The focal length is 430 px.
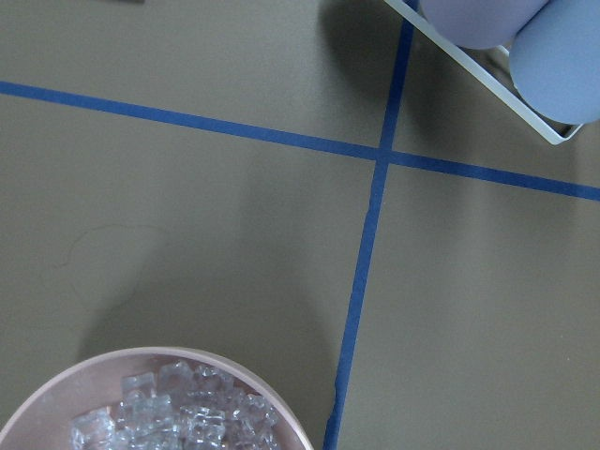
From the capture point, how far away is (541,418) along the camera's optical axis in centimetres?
32.7

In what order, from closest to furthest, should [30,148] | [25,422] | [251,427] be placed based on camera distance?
[25,422]
[251,427]
[30,148]

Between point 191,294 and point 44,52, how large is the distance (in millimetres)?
236

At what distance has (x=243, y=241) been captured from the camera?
0.343 m

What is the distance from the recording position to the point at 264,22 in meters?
0.354

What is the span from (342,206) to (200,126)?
0.132 m

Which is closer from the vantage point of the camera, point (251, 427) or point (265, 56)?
point (251, 427)

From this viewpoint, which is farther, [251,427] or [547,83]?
[251,427]

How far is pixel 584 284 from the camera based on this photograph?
333 millimetres

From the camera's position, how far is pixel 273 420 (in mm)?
303

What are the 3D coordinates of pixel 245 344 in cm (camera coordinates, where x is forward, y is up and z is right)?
(33.8, -9.4, -4.4)

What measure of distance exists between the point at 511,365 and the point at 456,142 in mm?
176

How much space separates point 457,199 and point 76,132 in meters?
0.311

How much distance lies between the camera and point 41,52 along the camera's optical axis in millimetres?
359

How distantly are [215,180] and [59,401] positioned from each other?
18.4 cm

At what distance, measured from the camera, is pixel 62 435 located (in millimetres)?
288

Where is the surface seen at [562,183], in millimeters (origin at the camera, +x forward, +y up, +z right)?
(338, 32, 204)

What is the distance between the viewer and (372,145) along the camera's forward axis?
34.5 cm

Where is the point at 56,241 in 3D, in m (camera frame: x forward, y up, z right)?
(0.348, -0.014, -0.196)

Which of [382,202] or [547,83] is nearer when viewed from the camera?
[547,83]

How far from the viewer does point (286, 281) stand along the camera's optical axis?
1.115 ft

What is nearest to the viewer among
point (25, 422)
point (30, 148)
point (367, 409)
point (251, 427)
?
point (25, 422)

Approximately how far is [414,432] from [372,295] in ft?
0.353
